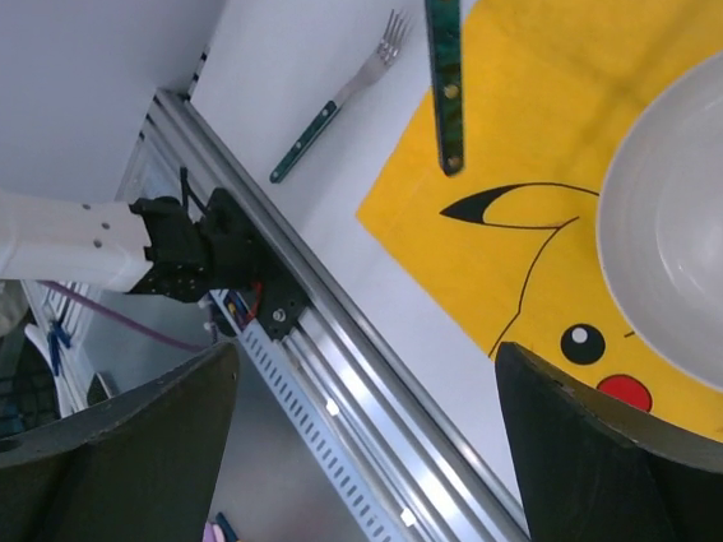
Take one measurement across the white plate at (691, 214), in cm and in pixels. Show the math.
Physical span: about 17.3 cm
Edges: (691, 72), (691, 375)
Apparent span = 375 - 72 = 303 px
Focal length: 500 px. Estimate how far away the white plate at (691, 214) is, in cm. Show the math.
Distance from the camera = focal length * physical span / apparent span = 500 * 17.3 / 303 = 28.5 cm
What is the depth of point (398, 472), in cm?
45.4
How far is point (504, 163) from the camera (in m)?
0.38
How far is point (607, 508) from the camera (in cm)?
8.0
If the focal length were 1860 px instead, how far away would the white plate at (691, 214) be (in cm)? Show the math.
Distance from the camera = focal length * physical span / apparent span = 1860 * 17.3 / 303 = 106.2 cm
